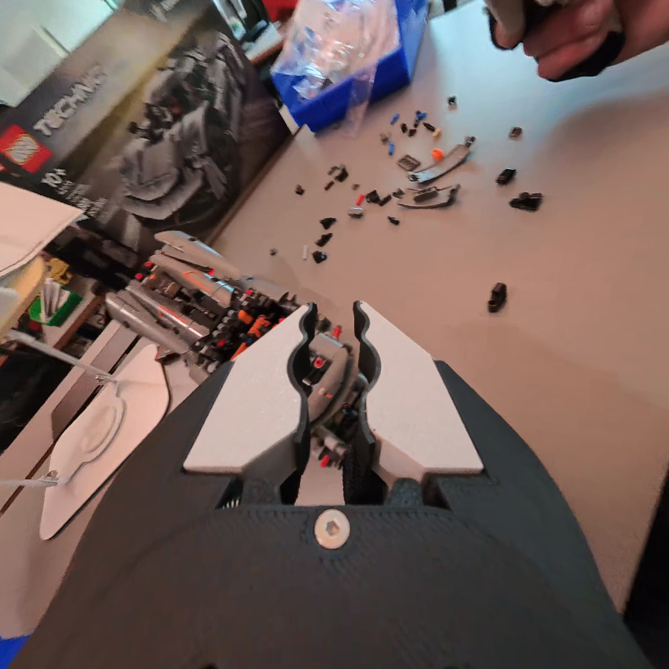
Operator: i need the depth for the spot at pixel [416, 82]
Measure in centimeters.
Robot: ~42.3 centimeters
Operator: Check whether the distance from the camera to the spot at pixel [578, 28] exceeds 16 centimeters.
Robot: yes
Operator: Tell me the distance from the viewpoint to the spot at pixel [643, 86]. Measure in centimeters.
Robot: ~23.0 centimeters
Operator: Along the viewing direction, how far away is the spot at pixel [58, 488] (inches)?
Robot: ~14.4 inches
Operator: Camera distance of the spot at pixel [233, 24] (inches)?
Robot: ~124.5 inches
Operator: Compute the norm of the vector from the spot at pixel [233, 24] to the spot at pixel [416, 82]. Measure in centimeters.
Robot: ~433.2 centimeters
